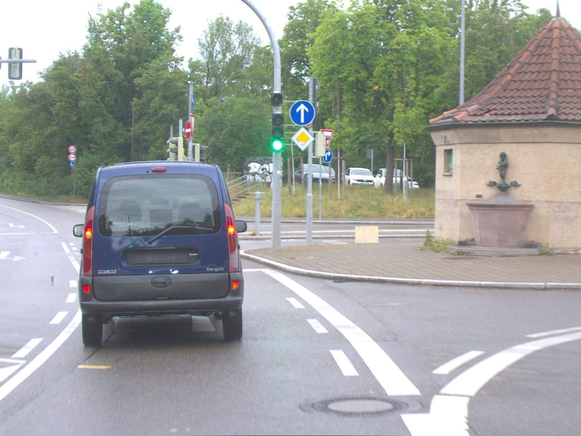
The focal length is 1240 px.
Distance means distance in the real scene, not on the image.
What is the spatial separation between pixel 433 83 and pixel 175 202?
45854 millimetres

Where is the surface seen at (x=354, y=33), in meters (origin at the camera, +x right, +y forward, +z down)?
(2.93, 57.14, -8.43)

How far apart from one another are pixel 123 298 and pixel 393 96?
4852 cm

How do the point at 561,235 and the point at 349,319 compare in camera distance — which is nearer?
the point at 349,319

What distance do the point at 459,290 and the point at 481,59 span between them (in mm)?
33841

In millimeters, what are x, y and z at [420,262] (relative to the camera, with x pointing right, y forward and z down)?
(2414, 23073, 826)

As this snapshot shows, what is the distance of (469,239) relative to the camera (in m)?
25.5

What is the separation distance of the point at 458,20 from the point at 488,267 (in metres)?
38.2

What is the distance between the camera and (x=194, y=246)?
37.8 ft

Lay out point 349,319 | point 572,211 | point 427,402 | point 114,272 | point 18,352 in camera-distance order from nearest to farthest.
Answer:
point 427,402 → point 114,272 → point 18,352 → point 349,319 → point 572,211

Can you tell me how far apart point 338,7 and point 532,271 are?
163 feet

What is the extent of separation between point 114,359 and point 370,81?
50.0 meters

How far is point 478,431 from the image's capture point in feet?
26.4

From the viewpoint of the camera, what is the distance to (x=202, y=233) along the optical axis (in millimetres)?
11435

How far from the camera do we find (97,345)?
37.7ft

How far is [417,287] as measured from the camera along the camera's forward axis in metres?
19.8

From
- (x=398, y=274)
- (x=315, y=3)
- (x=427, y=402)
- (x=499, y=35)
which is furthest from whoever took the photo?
(x=315, y=3)

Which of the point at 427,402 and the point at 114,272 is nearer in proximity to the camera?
the point at 427,402

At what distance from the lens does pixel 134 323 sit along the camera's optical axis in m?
11.6

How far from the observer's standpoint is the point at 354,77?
5781 cm

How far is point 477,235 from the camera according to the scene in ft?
82.9

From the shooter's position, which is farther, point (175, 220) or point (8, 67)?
point (8, 67)

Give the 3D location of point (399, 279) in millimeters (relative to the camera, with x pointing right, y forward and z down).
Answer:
(1780, 20226, 990)
